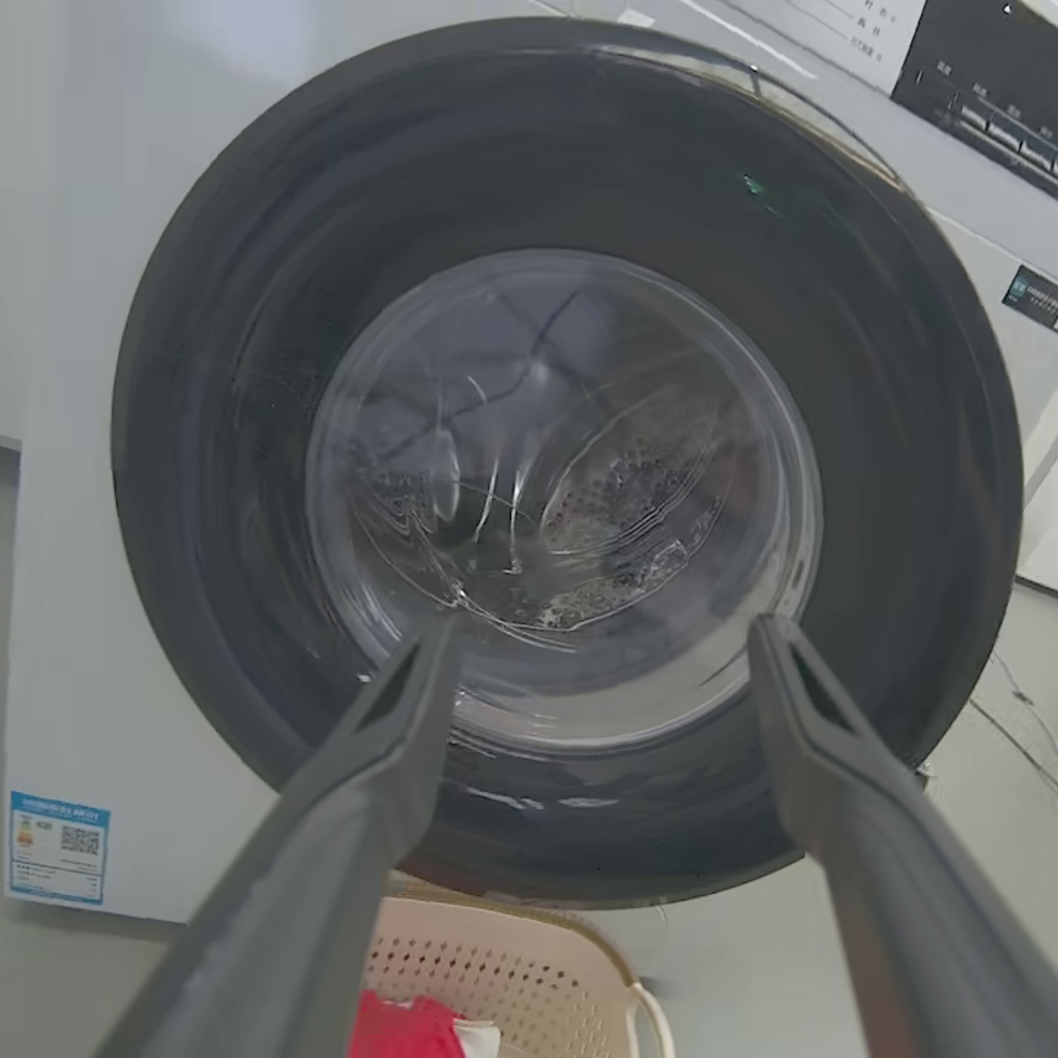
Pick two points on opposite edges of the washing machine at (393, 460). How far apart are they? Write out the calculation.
Actual span ≈ 53.0 cm
Edge pixels: (22, 460), (1021, 460)
Span in pixels = 1021 − 22 = 999 px
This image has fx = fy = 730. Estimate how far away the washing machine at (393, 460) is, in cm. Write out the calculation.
Depth = focal length × actual span ÷ span in pixels = 730 × 53.0 ÷ 999 = 38.7 cm
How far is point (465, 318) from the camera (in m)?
0.41
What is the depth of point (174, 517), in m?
0.40
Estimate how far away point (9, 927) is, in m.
0.52
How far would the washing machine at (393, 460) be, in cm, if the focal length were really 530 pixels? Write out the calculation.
Depth = focal length × actual span ÷ span in pixels = 530 × 53.0 ÷ 999 = 28.1 cm
